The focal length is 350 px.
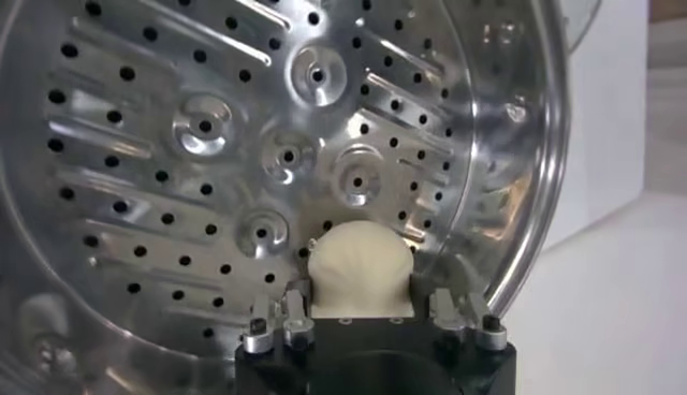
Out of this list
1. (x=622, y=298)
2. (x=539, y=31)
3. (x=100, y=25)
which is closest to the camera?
(x=100, y=25)

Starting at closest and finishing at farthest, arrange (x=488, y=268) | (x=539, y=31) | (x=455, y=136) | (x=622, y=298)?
(x=539, y=31), (x=488, y=268), (x=455, y=136), (x=622, y=298)

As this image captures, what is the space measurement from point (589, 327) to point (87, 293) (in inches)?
19.16

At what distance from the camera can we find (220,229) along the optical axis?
0.706 ft

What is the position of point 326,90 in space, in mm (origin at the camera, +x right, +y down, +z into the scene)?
(-12, -70, 219)

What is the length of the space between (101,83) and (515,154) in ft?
0.798

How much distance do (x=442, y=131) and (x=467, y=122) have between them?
2.0 cm

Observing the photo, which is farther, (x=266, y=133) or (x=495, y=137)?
(x=495, y=137)

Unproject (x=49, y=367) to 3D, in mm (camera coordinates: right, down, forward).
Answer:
(-153, 85, 181)

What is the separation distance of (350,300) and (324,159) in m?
0.092

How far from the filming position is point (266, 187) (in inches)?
8.64

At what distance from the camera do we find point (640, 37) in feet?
1.675

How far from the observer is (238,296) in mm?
229

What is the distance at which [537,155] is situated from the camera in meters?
0.217

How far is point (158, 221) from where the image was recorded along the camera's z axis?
0.201 metres

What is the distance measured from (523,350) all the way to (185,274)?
1.267ft

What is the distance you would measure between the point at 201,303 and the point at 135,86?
0.130 m

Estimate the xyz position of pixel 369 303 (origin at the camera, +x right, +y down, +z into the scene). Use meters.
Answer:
(0.015, 0.063, 0.226)

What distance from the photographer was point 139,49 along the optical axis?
17.7 cm

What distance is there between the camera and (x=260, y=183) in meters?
0.217

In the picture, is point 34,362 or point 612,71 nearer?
point 34,362

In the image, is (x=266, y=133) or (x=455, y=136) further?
(x=455, y=136)

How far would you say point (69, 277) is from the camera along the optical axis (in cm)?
19.0
